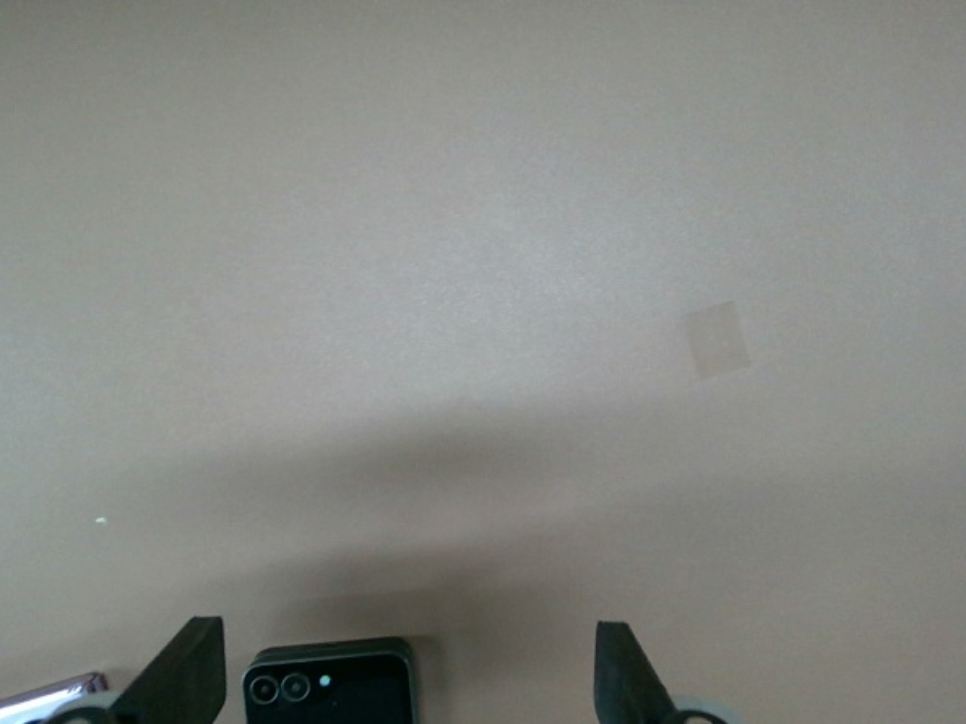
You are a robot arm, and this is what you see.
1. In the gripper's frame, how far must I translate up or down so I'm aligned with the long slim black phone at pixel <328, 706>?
down 7.7 cm
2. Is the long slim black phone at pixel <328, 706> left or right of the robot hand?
left
